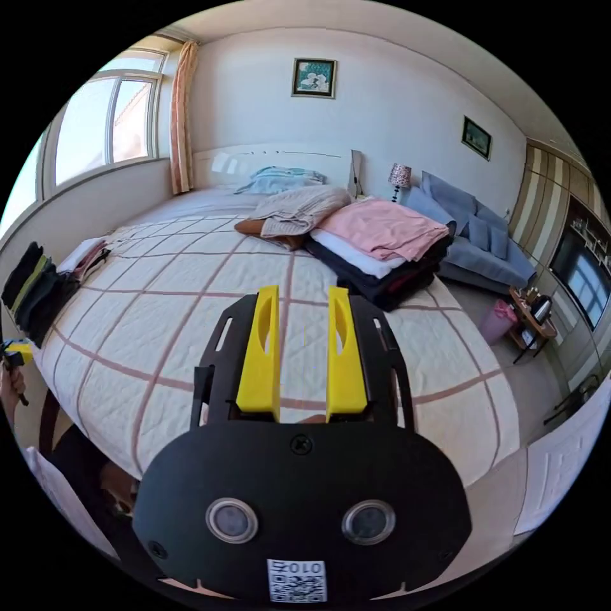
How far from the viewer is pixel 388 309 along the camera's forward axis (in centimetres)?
36.8

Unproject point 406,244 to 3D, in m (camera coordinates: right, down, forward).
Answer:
(0.213, -0.146, 0.334)

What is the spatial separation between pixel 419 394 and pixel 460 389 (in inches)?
3.89

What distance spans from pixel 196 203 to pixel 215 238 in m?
1.00

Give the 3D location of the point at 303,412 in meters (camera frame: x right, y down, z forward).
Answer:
(-0.005, 0.133, 0.217)

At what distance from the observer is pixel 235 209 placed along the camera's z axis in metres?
0.96

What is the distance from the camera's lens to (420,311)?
1.251 ft

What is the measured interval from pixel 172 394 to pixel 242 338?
0.24m

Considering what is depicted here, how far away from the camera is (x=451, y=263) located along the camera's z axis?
143.3 centimetres

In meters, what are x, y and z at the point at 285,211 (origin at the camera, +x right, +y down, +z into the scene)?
(-0.066, -0.311, 0.500)

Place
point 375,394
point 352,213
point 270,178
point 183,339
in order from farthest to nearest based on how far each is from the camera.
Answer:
point 270,178, point 352,213, point 183,339, point 375,394

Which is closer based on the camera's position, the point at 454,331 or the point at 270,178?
the point at 454,331

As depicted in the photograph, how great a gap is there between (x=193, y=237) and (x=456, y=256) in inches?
82.30

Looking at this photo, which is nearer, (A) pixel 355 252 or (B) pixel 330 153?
(A) pixel 355 252

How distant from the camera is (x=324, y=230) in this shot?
0.48m

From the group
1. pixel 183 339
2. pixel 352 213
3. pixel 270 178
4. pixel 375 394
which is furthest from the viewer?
pixel 270 178

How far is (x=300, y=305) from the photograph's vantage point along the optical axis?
0.37 meters

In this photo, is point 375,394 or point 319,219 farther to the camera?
point 319,219

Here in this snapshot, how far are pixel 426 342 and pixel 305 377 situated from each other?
25.2 centimetres

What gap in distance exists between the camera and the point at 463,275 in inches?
59.27

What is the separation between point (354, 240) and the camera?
1.291 feet

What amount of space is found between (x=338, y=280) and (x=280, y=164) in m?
2.09

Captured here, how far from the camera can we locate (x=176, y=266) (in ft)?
1.45
